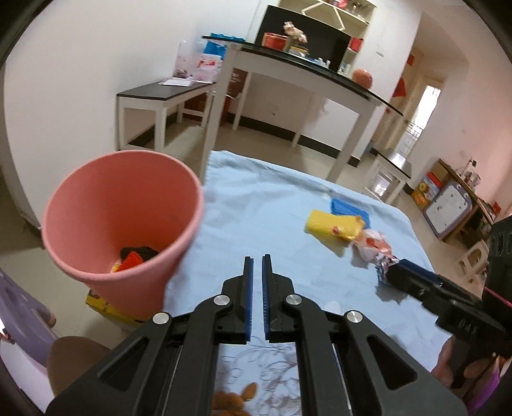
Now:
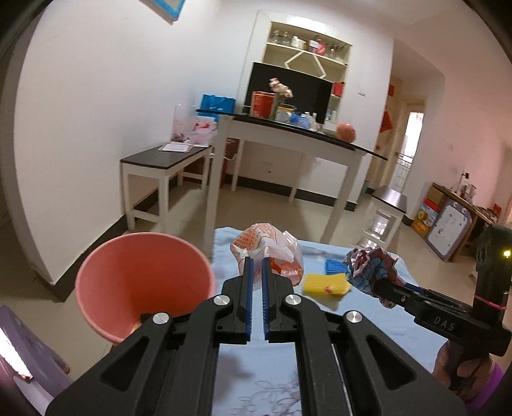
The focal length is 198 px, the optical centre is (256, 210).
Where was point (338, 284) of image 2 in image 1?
[346, 226]
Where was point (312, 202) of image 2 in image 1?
[315, 150]
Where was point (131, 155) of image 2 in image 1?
[128, 89]
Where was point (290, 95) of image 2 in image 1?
[304, 40]
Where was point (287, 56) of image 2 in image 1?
[305, 4]
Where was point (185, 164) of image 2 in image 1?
[185, 98]
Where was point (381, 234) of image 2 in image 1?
[380, 196]
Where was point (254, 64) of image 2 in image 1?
[269, 7]
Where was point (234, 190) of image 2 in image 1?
[235, 129]
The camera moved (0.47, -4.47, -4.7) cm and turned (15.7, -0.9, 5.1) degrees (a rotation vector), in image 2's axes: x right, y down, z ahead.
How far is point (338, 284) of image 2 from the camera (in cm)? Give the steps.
Same point in image 1: (346, 226)
Lens distortion: too large to triangulate
Depth by eye ≈ 32.0 cm
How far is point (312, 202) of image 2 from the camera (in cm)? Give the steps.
Same point in image 1: (315, 150)
Lens distortion: small
Corrected for the turn = (315, 150) rotated by (-15.7, 0.9, -5.1) degrees = (313, 201)
Shift in x = 313 - 312 = 1 px, too small to triangulate
Depth by eye ≈ 213.8 cm
